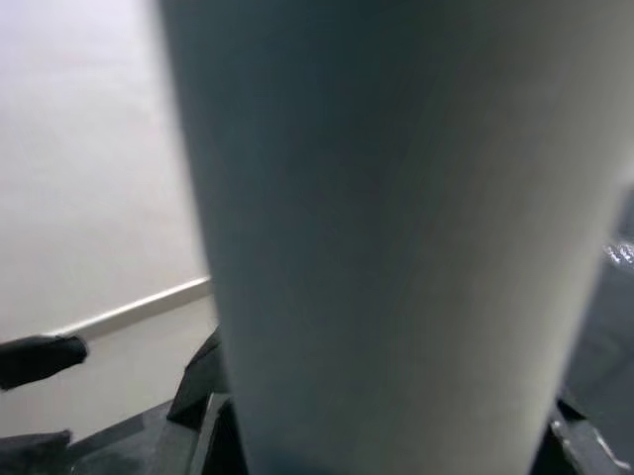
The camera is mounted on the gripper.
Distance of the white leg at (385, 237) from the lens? 1.9 in
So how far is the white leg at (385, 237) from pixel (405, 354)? 0.7 in
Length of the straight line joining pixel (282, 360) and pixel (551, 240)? 1.5 in
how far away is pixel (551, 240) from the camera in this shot 2.0 in
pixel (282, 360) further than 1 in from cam Yep
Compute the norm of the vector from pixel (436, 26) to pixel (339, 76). 0.4 in
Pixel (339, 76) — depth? 1.7 in
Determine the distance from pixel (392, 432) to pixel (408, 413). 0.2 in
